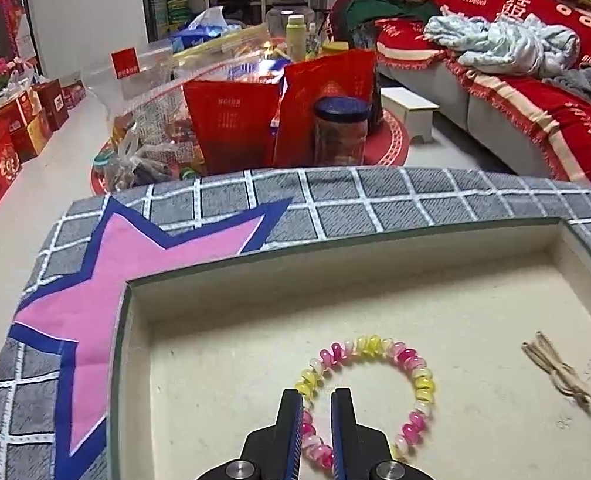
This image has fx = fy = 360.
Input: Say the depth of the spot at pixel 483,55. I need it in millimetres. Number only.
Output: 1142
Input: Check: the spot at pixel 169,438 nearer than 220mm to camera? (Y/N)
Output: Y
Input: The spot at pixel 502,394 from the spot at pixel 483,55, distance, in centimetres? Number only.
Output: 142.3
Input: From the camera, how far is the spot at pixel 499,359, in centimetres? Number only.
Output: 16.5
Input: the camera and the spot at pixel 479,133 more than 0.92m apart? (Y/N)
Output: Y
